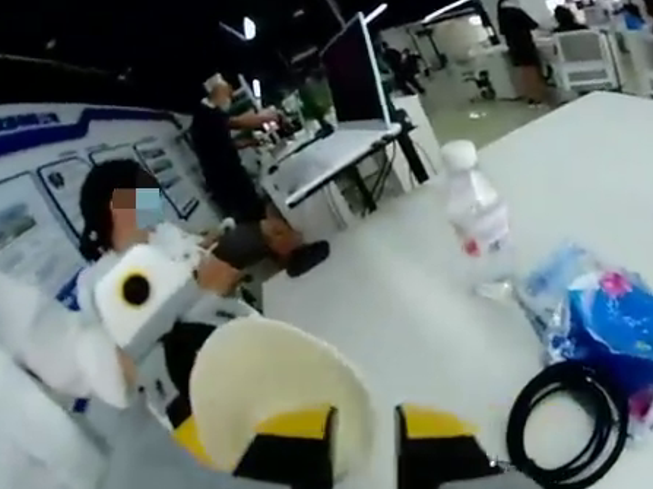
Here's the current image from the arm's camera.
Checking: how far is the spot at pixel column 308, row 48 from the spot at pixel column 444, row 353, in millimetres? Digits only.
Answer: 5551
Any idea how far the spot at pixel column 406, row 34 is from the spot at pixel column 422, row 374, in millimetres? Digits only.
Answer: 6191
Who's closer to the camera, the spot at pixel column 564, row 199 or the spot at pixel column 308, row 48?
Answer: spot at pixel column 564, row 199
